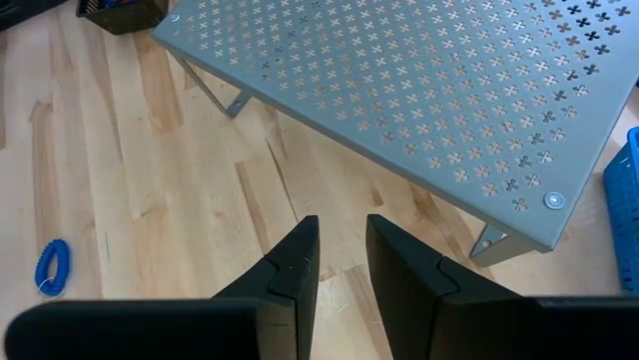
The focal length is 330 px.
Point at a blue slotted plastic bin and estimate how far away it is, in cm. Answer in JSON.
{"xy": [622, 169], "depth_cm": 27.8}
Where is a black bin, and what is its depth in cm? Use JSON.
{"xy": [127, 16], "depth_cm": 45.1}
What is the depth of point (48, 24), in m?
0.53
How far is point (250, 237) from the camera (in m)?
0.34
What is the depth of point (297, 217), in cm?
34.2
